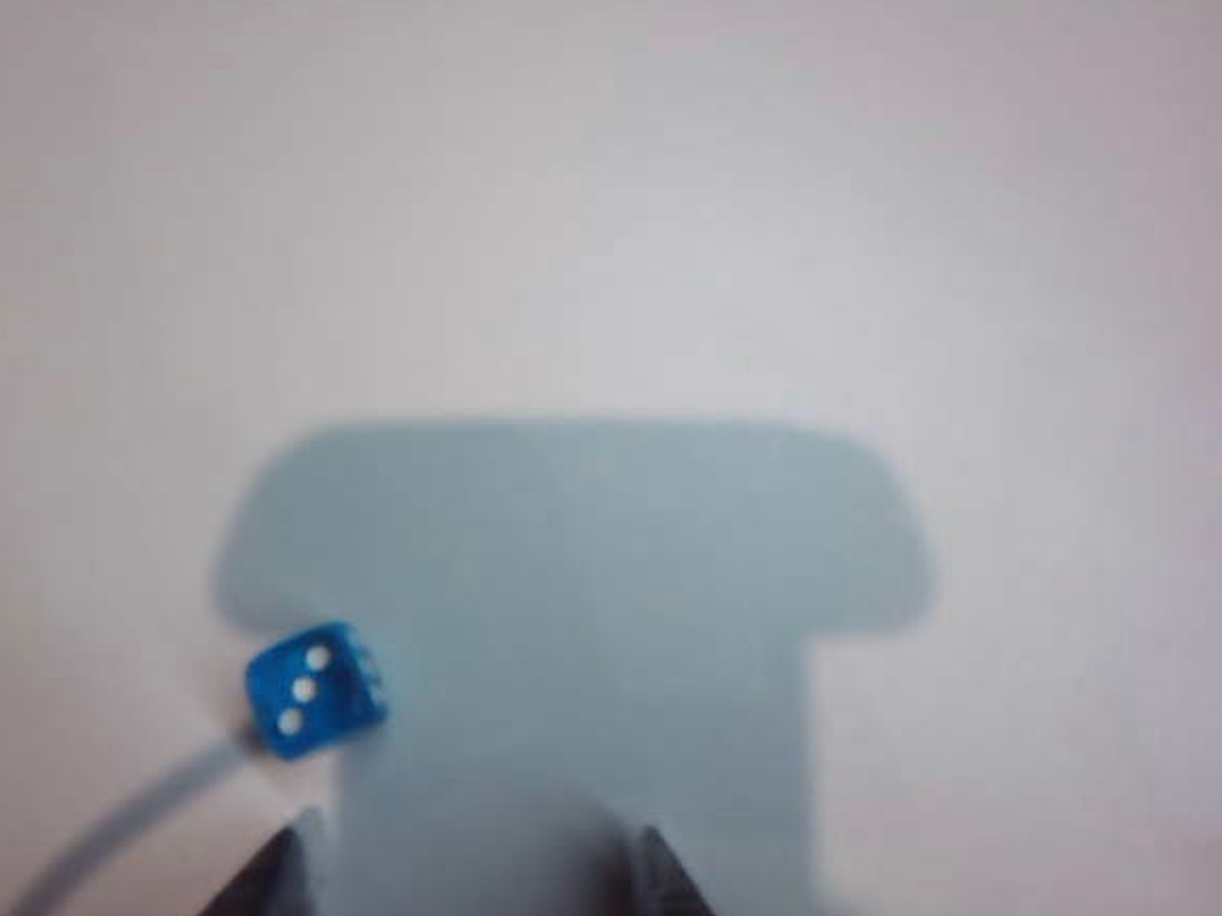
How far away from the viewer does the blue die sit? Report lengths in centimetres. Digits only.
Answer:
10
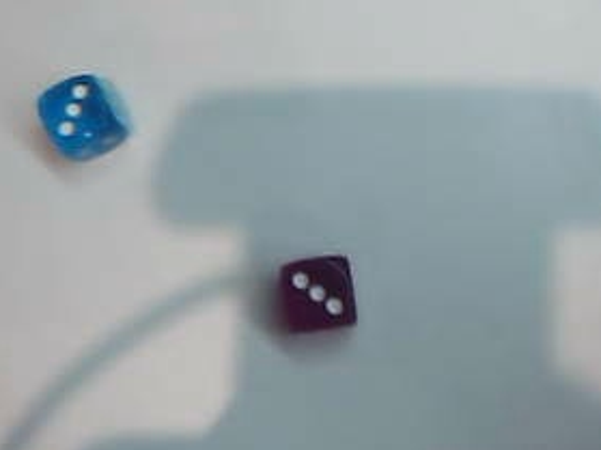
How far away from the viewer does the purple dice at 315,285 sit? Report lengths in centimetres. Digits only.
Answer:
16
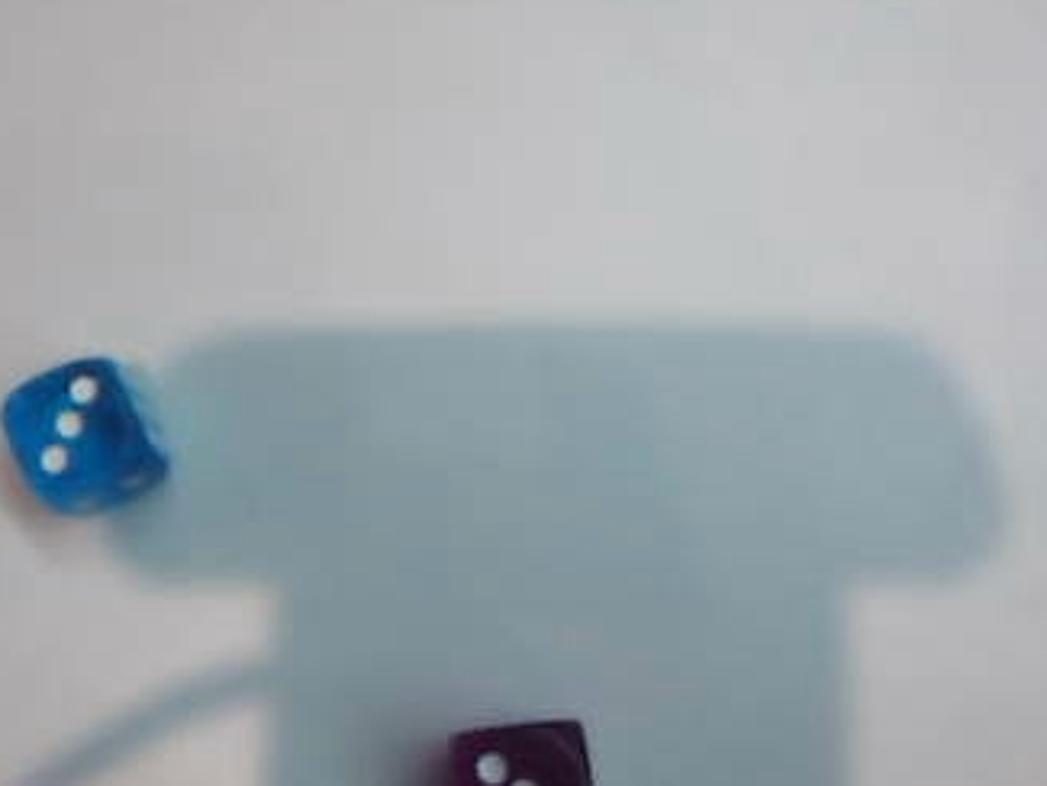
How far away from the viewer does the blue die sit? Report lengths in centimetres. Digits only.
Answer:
13
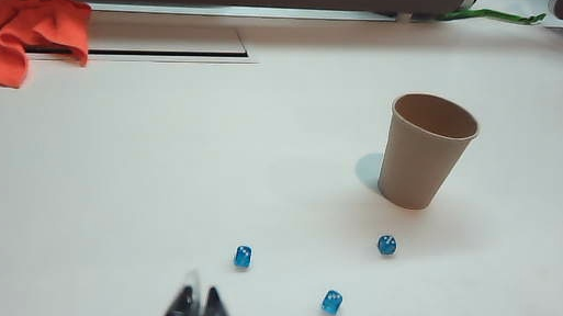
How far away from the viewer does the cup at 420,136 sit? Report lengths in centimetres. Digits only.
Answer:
43
